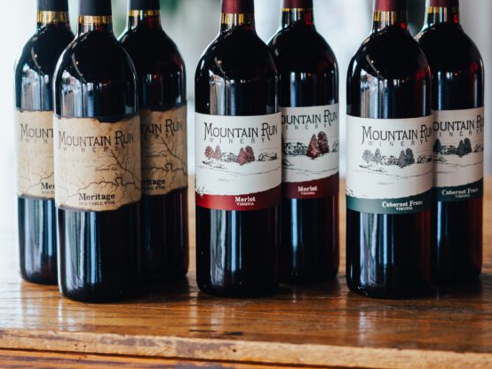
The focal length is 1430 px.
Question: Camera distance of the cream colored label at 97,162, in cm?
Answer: 121.7 cm

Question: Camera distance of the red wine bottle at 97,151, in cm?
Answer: 121.6 cm

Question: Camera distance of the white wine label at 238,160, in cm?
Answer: 122.6 cm

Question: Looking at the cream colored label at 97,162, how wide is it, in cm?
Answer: 7.9 cm

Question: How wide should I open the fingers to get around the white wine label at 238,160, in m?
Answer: 0.081 m

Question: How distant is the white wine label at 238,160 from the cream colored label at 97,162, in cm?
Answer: 12.0 cm

